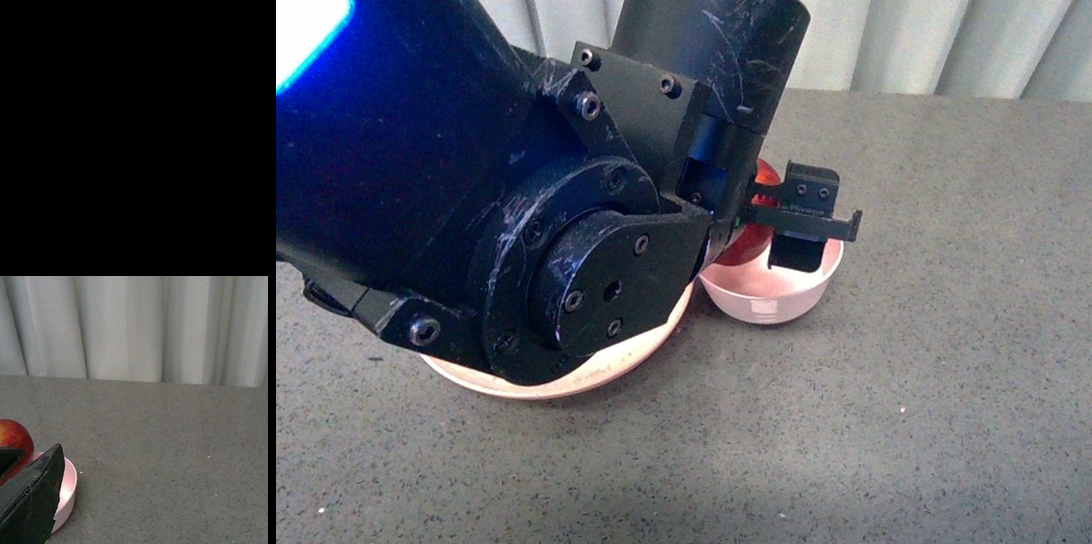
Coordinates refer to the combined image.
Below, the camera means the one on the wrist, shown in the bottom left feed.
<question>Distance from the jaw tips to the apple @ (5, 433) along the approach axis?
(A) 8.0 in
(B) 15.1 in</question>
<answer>A</answer>
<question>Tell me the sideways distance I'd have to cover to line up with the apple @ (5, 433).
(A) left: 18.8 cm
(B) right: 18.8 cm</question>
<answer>A</answer>
